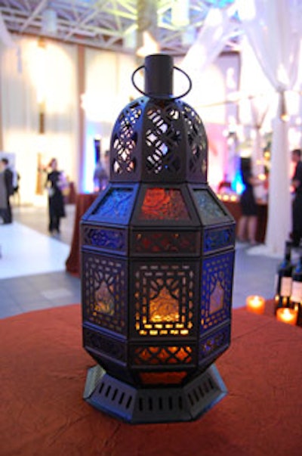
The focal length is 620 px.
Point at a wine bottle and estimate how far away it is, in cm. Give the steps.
Position in the image: (284, 280)
Opposite edges: (275, 313), (288, 241)
Size in the image = √((288 − 275)² + (313 − 241)²) = 73 px
Real size ≈ 28.0 cm
Distance = focal length × real size ÷ size in the image = 620 × 28.0 ÷ 73 = 237.8 cm
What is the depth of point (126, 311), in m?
1.19
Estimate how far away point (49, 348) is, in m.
1.47
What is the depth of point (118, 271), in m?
1.20
